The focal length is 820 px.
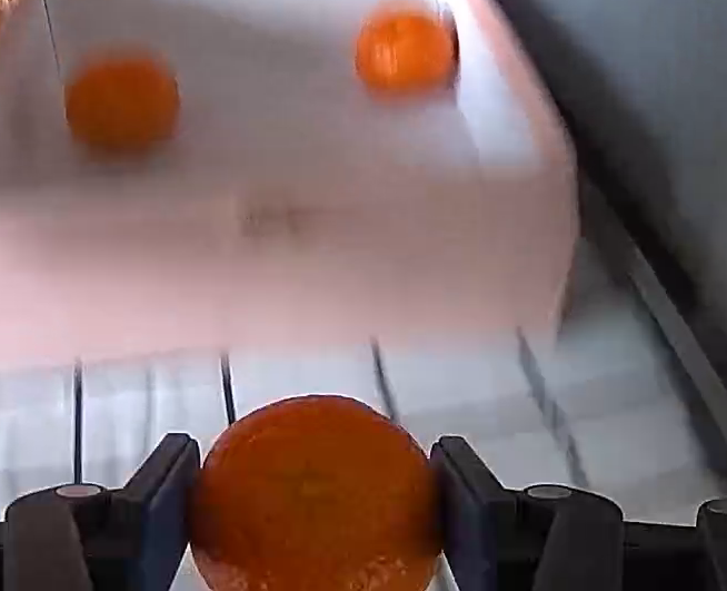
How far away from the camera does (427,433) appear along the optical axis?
0.240 m

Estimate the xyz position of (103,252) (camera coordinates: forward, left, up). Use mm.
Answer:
(224, 72, 12)

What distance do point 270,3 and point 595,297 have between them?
0.673ft

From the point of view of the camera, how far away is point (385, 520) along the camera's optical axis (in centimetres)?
11.4

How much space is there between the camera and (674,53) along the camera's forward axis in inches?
9.08

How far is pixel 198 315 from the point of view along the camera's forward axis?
9.68 inches

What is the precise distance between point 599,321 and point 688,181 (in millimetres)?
61

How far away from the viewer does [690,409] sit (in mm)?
245

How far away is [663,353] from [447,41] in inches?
6.74

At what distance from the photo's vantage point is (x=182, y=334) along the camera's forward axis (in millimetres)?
251

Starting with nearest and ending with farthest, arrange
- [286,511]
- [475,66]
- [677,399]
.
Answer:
[286,511]
[677,399]
[475,66]

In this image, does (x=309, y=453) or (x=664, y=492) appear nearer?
(x=309, y=453)

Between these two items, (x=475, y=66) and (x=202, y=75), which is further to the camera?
(x=202, y=75)

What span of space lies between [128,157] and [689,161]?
0.723ft

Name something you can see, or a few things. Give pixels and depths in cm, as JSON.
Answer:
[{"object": "bigger mandarin", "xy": [315, 520], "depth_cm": 11.2}]

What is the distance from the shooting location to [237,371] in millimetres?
257

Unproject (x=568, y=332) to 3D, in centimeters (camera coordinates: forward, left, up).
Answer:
(26.9, -6.8, -1.2)

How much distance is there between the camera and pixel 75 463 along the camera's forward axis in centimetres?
23.0
